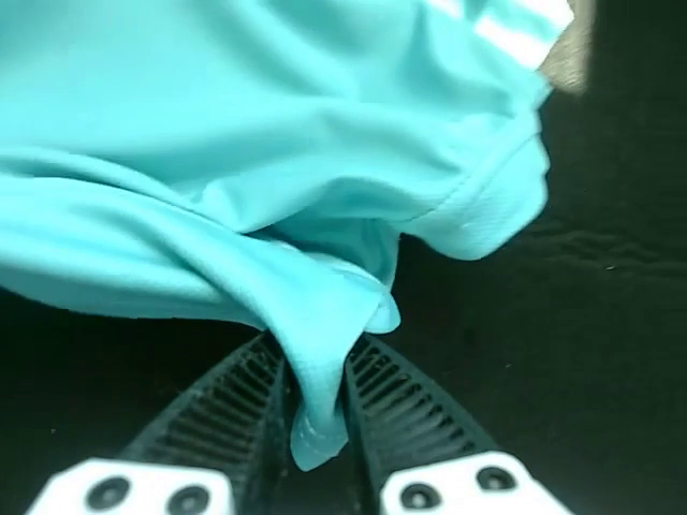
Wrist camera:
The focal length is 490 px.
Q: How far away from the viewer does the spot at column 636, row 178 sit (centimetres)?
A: Maybe 24.3 centimetres.
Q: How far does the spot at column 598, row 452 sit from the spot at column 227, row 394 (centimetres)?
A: I get 20.9 centimetres.
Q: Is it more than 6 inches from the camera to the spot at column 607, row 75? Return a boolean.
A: true
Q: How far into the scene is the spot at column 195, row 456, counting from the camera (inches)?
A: Close to 3.3 inches.
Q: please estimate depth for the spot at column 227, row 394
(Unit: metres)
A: Depth: 0.098 metres.
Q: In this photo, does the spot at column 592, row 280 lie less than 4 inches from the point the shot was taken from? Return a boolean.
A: false
